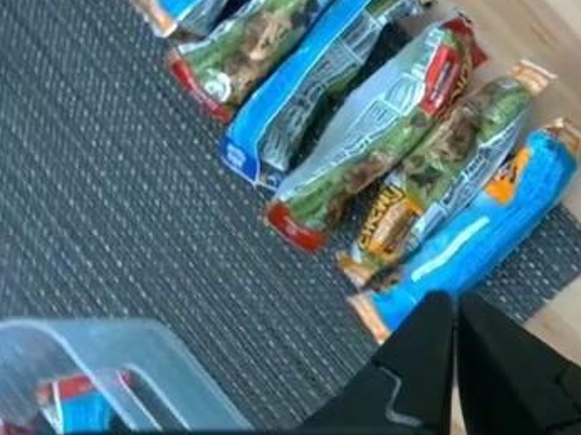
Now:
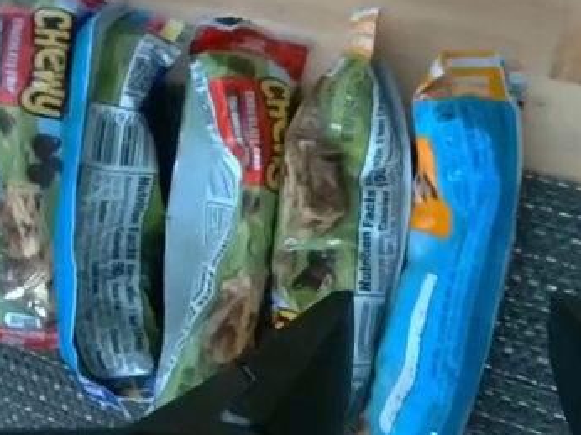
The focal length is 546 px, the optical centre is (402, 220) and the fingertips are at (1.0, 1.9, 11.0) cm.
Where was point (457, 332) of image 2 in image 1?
[486, 252]
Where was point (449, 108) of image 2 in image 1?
[553, 144]
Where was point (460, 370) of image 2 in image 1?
[475, 270]
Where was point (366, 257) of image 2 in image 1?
[454, 188]
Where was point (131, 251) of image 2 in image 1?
[313, 96]
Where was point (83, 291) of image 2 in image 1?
[287, 103]
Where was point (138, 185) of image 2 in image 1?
[349, 65]
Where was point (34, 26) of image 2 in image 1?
out of view
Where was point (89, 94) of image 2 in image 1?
[368, 3]
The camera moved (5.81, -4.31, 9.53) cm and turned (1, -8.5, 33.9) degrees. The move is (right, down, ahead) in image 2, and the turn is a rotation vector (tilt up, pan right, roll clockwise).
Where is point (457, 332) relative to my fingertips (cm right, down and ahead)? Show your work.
In image 1: (486, 252)
Lens distortion: small
Without the rotation = (486, 252) rotated by (-1, 8.5, -33.9) degrees = (573, 184)
Shift in y = 184 − 332 = -148 px
Pixels from centre = 184 − 220 = -36 px
Depth = (focal length × move down − pixels from centre × move ahead) / shift = (546 × (-4.31) − (-36) × 9.53) / (-148) = (-2353.26 − (-343.08)) / (-148) = -2010.18 / (-148) = 13.6 cm
Right of the camera = (x − centre x) × depth / focal length = (457 − 402) × 13.6 / 546 = 1.4 cm
Down from the camera = (y − centre y) × depth / focal length = (332 − 220) × 13.6 / 546 = 2.8 cm
Offset = (right, down, depth) − fingertips = (1.4, 2.8, 13.6) − (1.0, 1.9, 11.0) = (0.4, 0.9, 2.6) cm
Between the fingers? no
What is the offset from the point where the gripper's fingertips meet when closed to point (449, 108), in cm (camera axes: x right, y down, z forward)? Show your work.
In image 1: (553, 144)
Lens distortion: small
Without the rotation = (553, 144) rotated by (-1, 8.5, -33.9) degrees = (569, 52)
Shift in x = 569 − 449 = 120 px
Pixels from centre = 569 − 402 = 167 px
Depth = (focal length × move right − pixels from centre × move ahead) / shift = (546 × 5.81 − 167 × 9.53) / 120 = (3172.26 − 1591.51) / 120 = 1580.75 / 120 = 13.2 cm
Right of the camera = (x − centre x) × depth / focal length = (449 − 402) × 13.2 / 546 = 1.1 cm
Down from the camera = (y − centre y) × depth / focal length = (108 − 220) × 13.2 / 546 = -2.7 cm
Offset = (right, down, depth) − fingertips = (1.1, -2.7, 13.2) − (1.0, 1.9, 11.0) = (0.1, -4.6, 2.2) cm
Between the fingers? no
